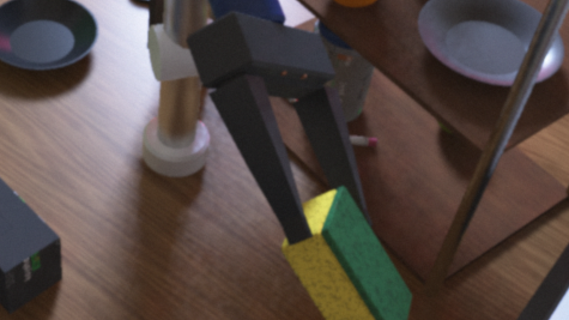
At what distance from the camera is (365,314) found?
0.652m

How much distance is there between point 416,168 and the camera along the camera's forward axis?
1.179 metres

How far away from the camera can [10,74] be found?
3.930 ft

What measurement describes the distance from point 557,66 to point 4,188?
0.579m

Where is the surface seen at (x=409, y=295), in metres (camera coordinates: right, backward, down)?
(0.090, -0.708, 0.098)

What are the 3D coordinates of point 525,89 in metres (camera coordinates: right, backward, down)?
(0.204, -0.829, -0.060)

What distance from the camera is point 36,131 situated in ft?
3.744

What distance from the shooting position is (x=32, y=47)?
1231 mm

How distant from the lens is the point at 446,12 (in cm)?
102.3

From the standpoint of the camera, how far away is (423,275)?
107.4cm

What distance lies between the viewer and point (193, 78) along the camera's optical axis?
40.55 inches

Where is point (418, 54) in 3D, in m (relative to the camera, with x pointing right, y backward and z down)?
(0.137, -0.990, -0.108)

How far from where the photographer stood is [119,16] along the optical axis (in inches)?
51.26
